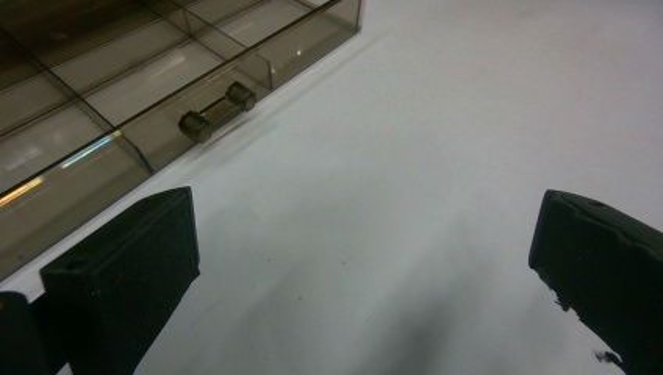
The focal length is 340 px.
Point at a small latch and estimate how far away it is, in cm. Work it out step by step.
Position in the image: (200, 122)
Opposite edges: (185, 133), (250, 90)
Span in pixels = √((250 - 185)² + (133 - 90)²) = 78 px
Actual span ≈ 3.4 cm
Distance = focal length × actual span / span in pixels = 340 × 3.4 / 78 = 14.8 cm
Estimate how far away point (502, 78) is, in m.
0.19
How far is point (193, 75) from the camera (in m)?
0.18
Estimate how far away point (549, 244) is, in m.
0.08
